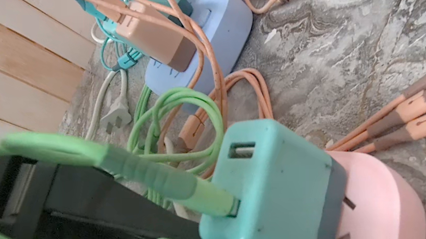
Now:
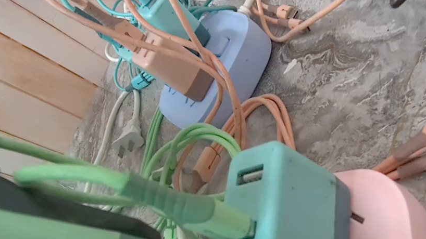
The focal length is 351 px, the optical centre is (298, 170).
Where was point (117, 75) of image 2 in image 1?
[104, 56]
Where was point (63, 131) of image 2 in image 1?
[52, 115]
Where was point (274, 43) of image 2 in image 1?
[255, 15]
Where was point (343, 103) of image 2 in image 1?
[319, 66]
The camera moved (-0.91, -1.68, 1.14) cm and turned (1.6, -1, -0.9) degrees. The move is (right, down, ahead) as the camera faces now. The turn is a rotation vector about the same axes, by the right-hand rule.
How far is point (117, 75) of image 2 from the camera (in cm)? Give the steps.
Match in image 1: (104, 56)
Lens distortion: small, but non-square pixels can throw off triangulation
Depth by eye ≈ 52.9 cm
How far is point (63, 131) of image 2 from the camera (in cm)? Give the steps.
Match in image 1: (52, 115)
Lens distortion: small
Without the rotation = (52, 115) rotated by (-1.6, 1, 0.9) degrees = (63, 122)
Parallax in y = 122 - 131 = -9 px, too small to triangulate
Depth by eye ≈ 65.2 cm
